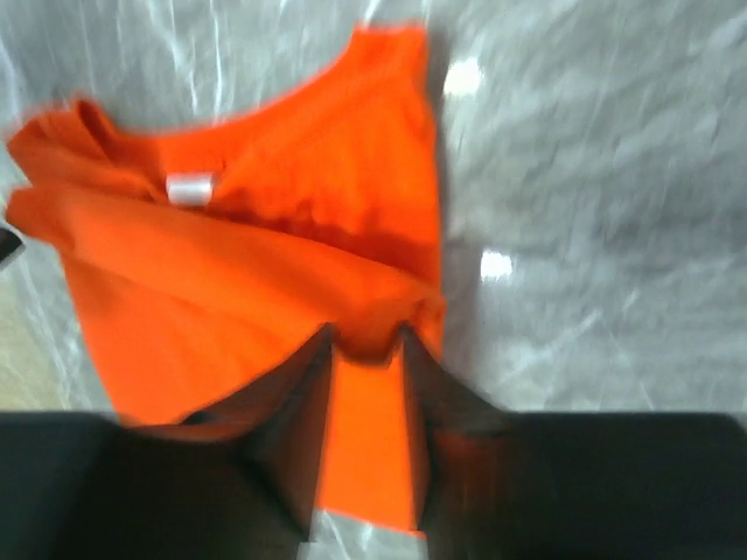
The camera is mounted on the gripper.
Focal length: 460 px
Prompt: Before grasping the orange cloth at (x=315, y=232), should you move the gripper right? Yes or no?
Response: no

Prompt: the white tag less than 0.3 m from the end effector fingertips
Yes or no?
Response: yes

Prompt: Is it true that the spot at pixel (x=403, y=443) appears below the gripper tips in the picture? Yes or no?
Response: yes

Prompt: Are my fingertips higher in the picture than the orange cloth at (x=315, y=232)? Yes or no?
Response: no

